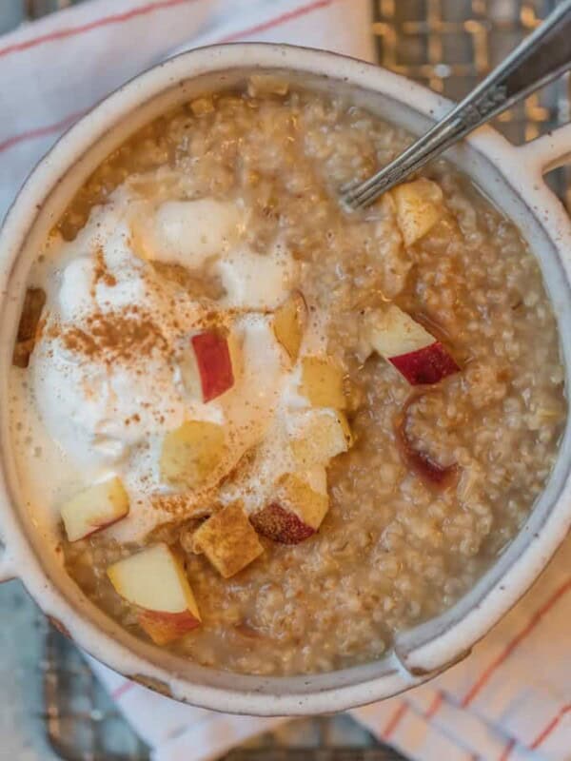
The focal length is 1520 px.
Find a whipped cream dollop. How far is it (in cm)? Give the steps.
Position in the image: (148, 339)
Opposite edges: (108, 530), (206, 199)
Size in pixels = sqrt((206 - 108)^2 + (530 - 199)^2) = 345 px
Physical size: about 7.4 cm
Depth = focal length * physical size / size in pixels = 1520 * 7.4 / 345 = 32.6 cm
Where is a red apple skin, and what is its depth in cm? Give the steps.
Position in the image: (421, 457)
Opposite edges: (398, 415), (443, 489)
Size in pixels = sqrt((443 - 398)^2 + (489 - 415)^2) = 87 px
Physical size: about 1.9 cm
Depth = focal length * physical size / size in pixels = 1520 * 1.9 / 87 = 33.2 cm
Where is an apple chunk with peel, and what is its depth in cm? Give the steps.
Position in the image: (157, 593)
Opposite edges: (132, 555), (184, 634)
Size in pixels = sqrt((184 - 132)^2 + (634 - 555)^2) = 95 px
Physical size: about 2.0 cm
Depth = focal length * physical size / size in pixels = 1520 * 2.0 / 95 = 32.0 cm
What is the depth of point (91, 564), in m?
0.330
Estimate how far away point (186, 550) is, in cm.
32.9
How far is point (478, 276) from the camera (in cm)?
33.1
